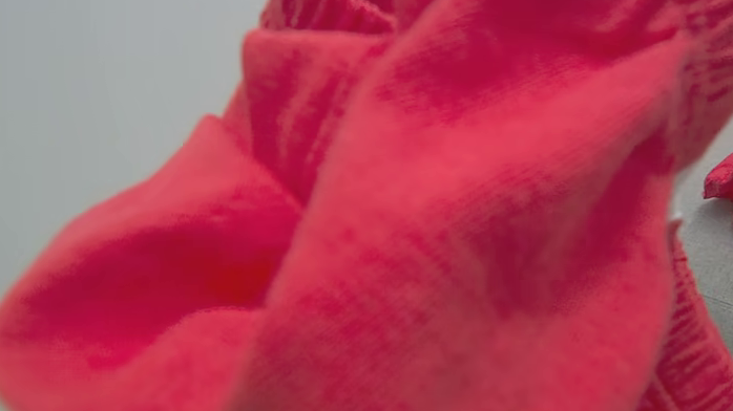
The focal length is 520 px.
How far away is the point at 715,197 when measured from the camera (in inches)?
18.74

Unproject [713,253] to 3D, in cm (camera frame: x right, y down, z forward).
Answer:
(31.6, 4.2, 42.1)

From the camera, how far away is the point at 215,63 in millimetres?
570

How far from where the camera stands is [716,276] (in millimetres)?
402

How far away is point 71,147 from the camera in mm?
522

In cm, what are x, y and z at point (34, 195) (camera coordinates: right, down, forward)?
(-29.9, -0.8, 51.4)

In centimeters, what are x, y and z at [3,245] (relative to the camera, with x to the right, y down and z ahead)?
(-32.4, 3.8, 50.9)

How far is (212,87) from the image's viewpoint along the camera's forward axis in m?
0.573

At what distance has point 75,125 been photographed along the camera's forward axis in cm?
52.0

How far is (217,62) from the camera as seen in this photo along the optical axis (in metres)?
0.571

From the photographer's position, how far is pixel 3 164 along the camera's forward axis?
0.499 metres

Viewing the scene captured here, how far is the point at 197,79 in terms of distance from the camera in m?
0.565
